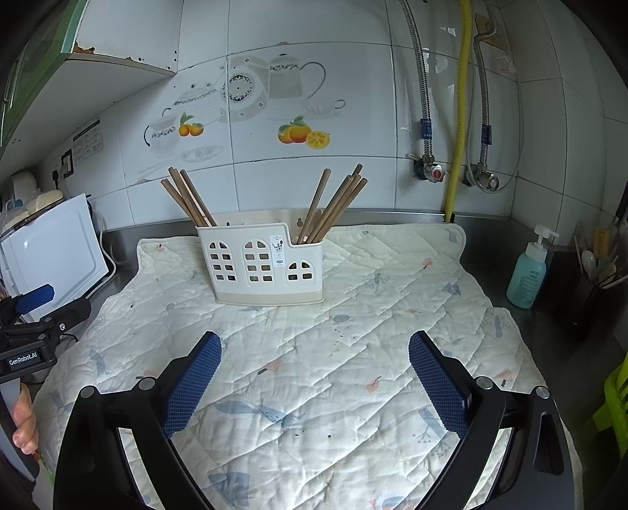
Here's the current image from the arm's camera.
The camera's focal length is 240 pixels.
distance camera the white utensil holder seen at (261, 266)
(1) 0.36 meters
(2) 0.20 meters
=> 1
Let me know the depth of pixel (254, 119).
(1) 1.12 meters
(2) 1.86 meters
(3) 0.67 meters
(4) 0.40 meters
=> 4
Judging by depth only, is pixel (184, 272) nearer to the viewer than pixel (316, 300)?
(1) No
(2) Yes
=> 1
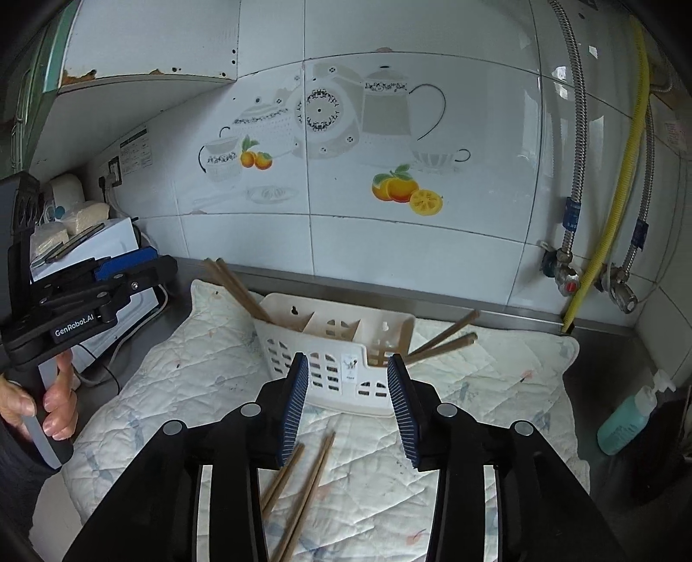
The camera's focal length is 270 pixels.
distance camera pixel (429, 362)
(1) 0.42 meters
(2) 1.95 meters
(3) 4.21 meters
(4) 0.91 meters
=> 1
Let me know the depth of pixel (371, 424).
(1) 0.67 meters
(2) 1.35 meters
(3) 0.33 meters
(4) 2.71 meters
=> 3
Judging by depth only, is pixel (338, 258) nearer to the viewer than pixel (385, 203)?
(1) Yes
(2) No
=> 2
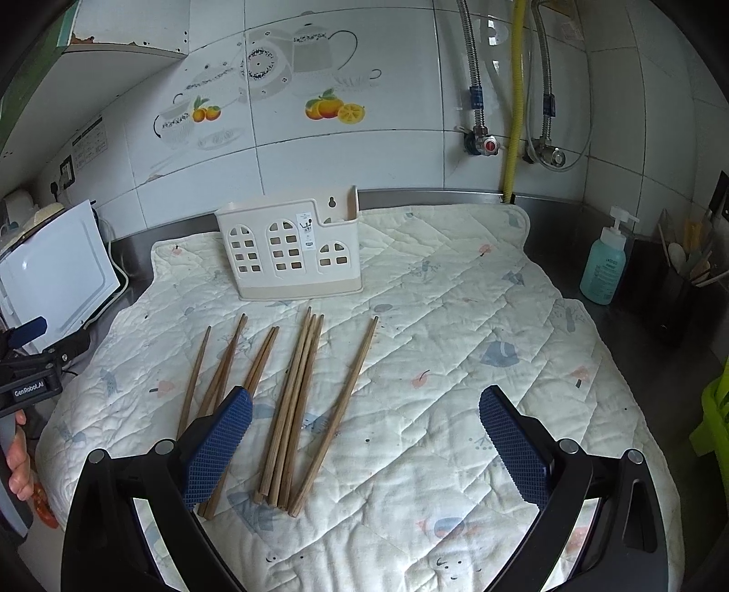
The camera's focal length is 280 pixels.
distance camera pixel (135, 402)
(1) 0.44 meters
(2) 0.24 meters
(3) 0.13 meters
=> 2
Let me know the depth of pixel (321, 298).
(1) 0.39 meters
(2) 0.69 meters
(3) 0.22 meters
(4) 1.23 meters
=> 1
